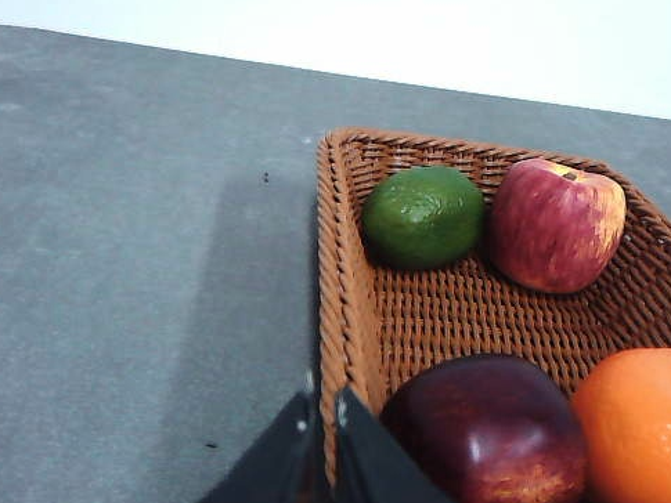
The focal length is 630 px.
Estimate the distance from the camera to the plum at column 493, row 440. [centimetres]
19.3

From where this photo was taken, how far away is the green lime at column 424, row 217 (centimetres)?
33.6

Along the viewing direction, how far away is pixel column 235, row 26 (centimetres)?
69.1

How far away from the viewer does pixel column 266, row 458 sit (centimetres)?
9.6

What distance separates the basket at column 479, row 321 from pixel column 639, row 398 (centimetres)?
12.3

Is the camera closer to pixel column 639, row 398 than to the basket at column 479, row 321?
Yes.

